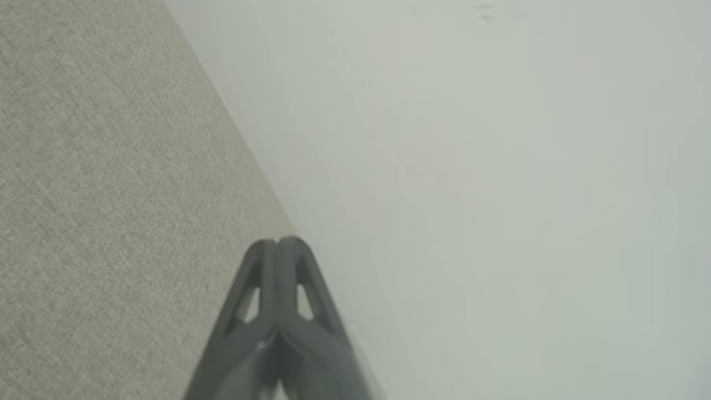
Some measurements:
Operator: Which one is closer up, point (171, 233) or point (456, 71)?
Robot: Point (171, 233).
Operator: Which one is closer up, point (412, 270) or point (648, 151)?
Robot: Point (648, 151).
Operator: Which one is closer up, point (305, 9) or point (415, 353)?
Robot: Point (305, 9).
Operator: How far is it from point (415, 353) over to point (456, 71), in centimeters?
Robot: 48.2 cm.
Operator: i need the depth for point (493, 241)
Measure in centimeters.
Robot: 73.6 cm.
